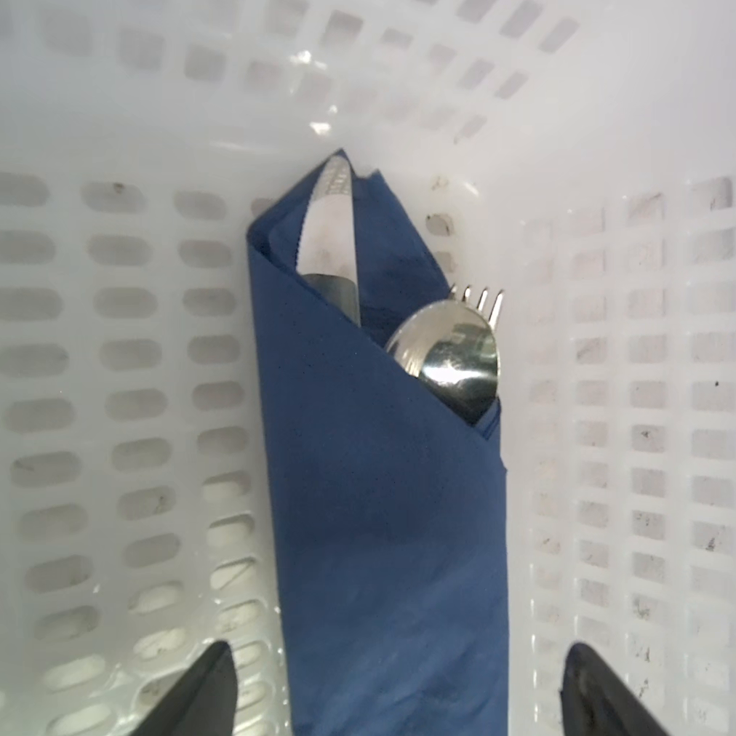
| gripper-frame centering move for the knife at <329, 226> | 0.017 m to the left, 0.068 m up |
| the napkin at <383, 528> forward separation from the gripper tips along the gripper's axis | 0.027 m |
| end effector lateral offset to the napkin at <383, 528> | 0.004 m to the left |
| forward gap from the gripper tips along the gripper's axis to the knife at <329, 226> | 0.059 m |
